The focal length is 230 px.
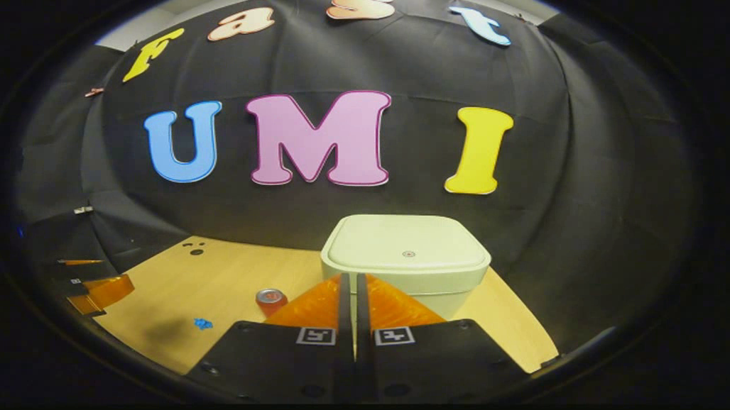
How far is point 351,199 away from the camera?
24.35 inches

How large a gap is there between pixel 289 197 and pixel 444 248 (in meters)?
0.47

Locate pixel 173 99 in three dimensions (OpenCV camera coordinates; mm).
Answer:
(-576, -355, 413)

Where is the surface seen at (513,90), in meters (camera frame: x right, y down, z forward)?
(0.431, -0.356, 0.449)

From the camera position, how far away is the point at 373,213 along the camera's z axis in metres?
0.65

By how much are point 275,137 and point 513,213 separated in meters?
0.80

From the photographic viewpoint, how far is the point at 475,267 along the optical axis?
0.23 meters

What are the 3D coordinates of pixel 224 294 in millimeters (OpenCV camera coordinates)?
(-400, 303, 510)

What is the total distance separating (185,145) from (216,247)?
47.1 cm

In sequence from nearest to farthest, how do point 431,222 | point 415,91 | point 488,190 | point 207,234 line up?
point 431,222 → point 415,91 → point 488,190 → point 207,234

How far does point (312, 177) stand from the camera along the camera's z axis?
1.881ft

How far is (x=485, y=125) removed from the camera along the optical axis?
50.4cm

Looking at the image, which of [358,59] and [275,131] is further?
[275,131]

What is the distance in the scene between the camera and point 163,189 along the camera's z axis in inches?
20.99

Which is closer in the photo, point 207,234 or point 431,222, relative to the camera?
point 431,222

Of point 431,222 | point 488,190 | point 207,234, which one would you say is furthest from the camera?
point 207,234

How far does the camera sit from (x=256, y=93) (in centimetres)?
44.7

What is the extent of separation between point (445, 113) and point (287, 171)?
1.457ft

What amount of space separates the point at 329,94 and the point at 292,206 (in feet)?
1.21

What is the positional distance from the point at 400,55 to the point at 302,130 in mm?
322

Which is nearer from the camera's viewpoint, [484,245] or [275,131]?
[275,131]

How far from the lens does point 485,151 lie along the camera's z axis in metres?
0.54

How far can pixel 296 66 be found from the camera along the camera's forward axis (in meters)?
0.42
